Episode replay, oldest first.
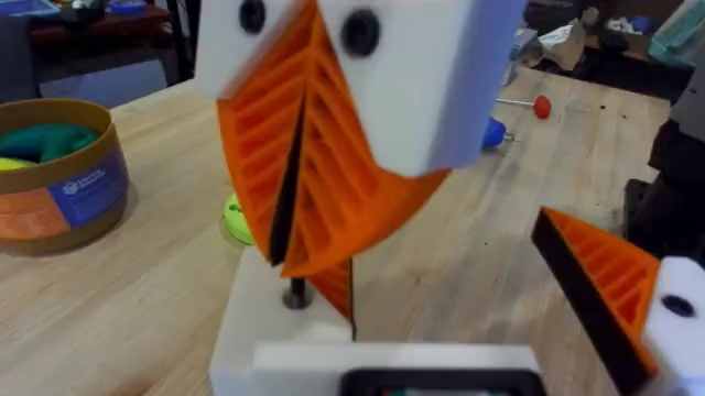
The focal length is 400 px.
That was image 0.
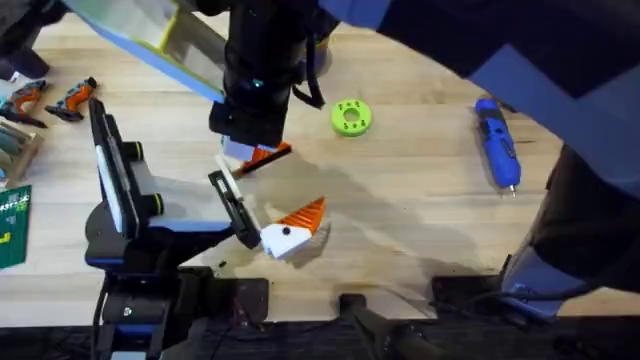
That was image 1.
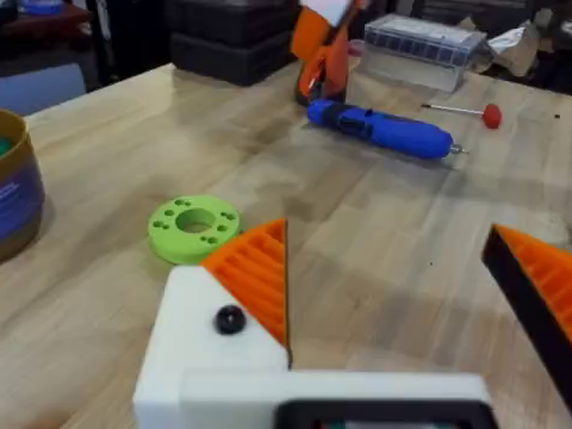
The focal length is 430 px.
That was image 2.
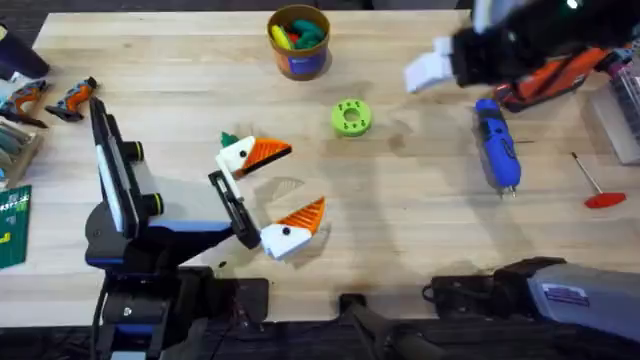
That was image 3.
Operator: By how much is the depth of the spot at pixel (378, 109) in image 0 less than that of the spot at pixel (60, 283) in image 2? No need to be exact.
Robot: 265 millimeters
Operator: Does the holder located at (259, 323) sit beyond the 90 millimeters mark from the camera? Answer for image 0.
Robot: Yes
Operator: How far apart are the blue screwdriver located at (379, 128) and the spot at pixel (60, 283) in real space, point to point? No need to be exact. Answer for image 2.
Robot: 421 millimeters
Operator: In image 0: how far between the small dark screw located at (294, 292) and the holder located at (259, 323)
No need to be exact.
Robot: 15 millimeters
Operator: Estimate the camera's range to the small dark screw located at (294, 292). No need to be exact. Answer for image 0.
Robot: 132 millimeters
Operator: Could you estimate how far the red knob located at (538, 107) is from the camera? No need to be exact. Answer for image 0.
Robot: 677 millimeters
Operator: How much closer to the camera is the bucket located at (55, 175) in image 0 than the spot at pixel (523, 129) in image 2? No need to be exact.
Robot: 364 millimeters
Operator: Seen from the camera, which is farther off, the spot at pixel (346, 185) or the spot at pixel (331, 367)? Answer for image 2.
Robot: The spot at pixel (346, 185)
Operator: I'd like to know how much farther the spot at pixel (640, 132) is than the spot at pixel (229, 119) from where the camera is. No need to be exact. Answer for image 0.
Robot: 509 millimeters
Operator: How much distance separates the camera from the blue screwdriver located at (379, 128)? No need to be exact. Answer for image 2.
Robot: 583 millimeters
